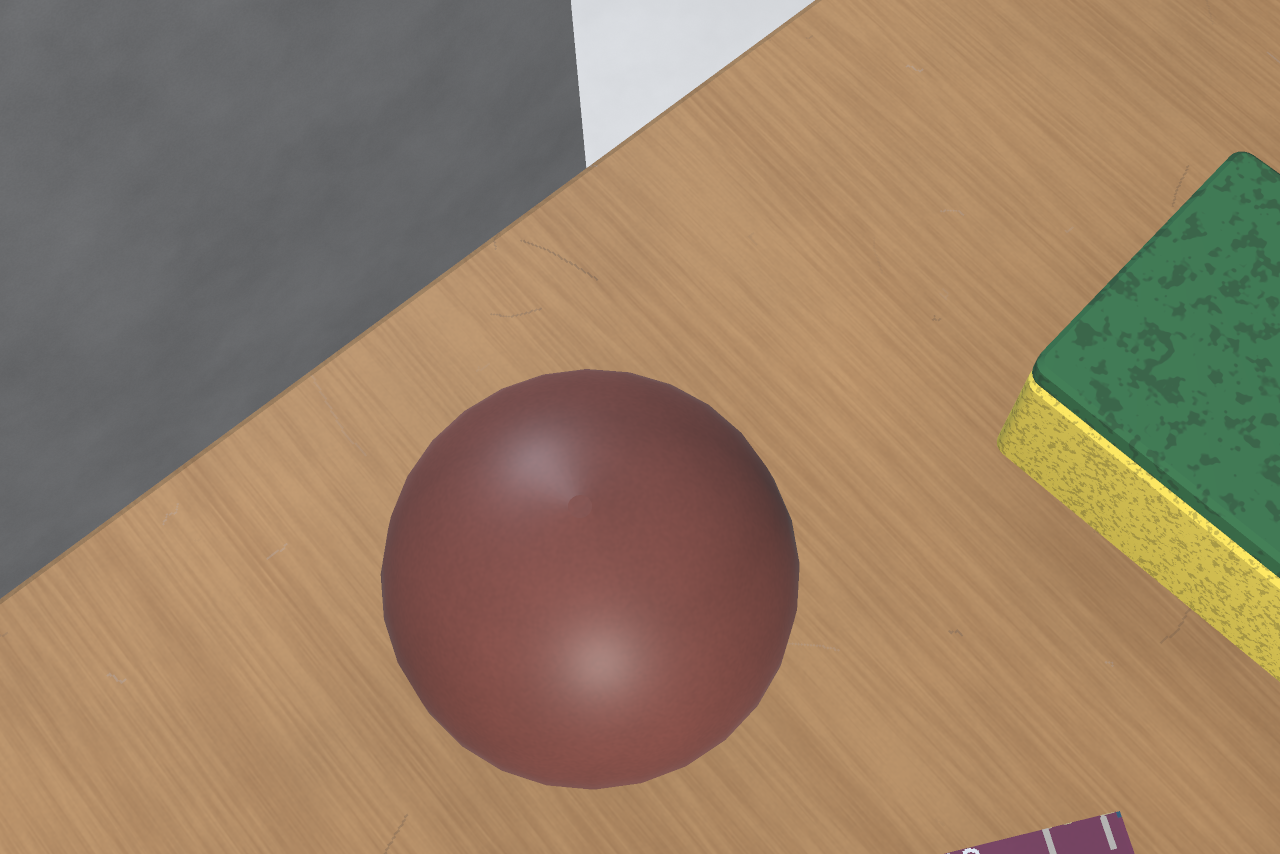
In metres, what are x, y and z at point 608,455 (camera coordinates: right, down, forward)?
(-0.005, 0.004, 0.228)

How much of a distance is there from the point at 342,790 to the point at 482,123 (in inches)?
19.85

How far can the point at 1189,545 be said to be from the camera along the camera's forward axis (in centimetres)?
26.7

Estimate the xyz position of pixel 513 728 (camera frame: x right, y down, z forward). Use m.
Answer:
(-0.018, 0.044, 0.230)

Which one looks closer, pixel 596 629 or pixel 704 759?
pixel 596 629

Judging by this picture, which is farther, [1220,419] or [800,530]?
[800,530]

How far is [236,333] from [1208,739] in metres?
0.539

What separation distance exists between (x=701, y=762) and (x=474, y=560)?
0.073m

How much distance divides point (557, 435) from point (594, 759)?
0.048 meters

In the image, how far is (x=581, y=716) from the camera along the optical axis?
22.6 centimetres

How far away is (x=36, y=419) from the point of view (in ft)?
2.188

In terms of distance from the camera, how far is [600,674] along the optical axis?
22.3cm

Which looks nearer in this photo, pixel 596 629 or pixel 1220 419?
pixel 596 629

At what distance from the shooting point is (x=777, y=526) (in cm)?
24.1

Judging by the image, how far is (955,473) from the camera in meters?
0.296

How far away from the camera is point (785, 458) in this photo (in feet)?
0.977

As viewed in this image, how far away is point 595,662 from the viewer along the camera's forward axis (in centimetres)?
22.3

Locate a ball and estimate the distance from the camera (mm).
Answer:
(590, 579), 221 mm
